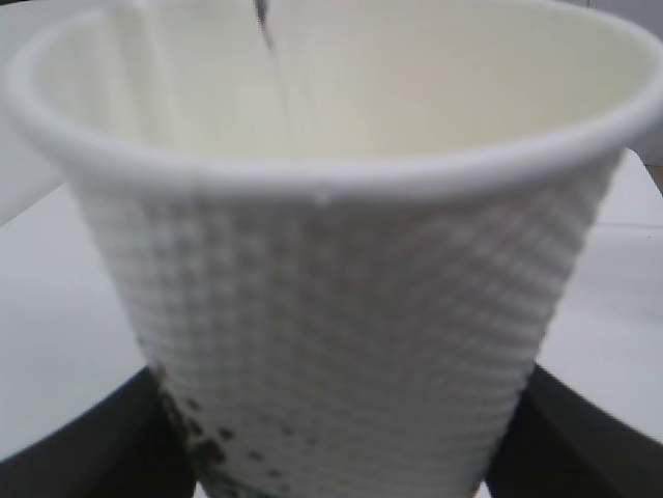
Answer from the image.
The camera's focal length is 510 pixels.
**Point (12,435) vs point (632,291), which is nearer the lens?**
Point (12,435).

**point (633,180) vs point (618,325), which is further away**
Point (633,180).

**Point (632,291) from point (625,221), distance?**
Approx. 90 mm.

